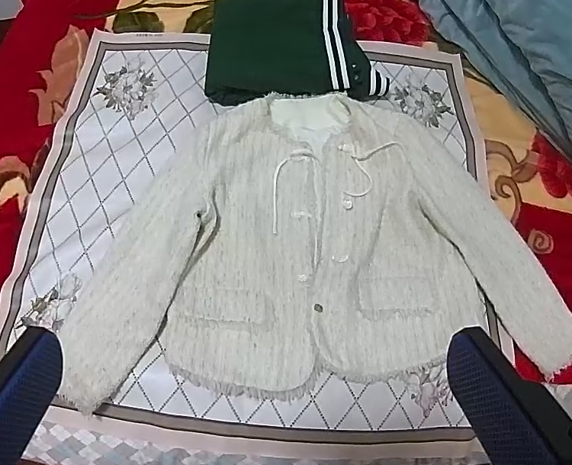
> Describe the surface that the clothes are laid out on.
They lie on a white cloth with a diamond lattice and floral corners, spread over a red and yellow floral fabric.
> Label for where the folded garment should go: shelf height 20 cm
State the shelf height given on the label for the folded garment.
20 cm
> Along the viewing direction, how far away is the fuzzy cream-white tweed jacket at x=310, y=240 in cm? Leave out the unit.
78.1
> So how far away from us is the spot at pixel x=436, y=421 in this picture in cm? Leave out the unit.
65.9
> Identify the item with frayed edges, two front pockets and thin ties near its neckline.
It is a cream-white textured jacket with long sleeves.
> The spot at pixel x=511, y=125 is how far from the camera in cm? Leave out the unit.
92.1
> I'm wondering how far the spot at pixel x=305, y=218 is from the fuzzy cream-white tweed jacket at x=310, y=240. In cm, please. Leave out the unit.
4.1
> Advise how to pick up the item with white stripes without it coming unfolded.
Support it from underneath, keeping the folds together.
